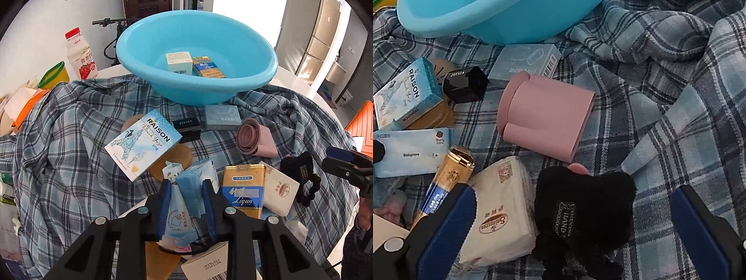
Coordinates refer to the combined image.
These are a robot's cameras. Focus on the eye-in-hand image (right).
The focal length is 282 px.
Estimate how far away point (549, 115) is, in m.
0.217
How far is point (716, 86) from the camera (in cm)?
17.1
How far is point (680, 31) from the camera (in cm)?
20.5
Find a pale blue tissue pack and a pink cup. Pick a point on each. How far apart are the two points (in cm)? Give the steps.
Pale blue tissue pack: pixel (414, 154), depth ~ 22.1 cm
Pink cup: pixel (544, 120), depth ~ 21.5 cm
Offset in the image plane ~ 12.3 cm
Depth offset = 22.1 - 21.5 = 0.6 cm
Total distance = sqrt(offset in the image plane**2 + depth offset**2) = sqrt(12.3**2 + 0.6**2) = 12.3 cm
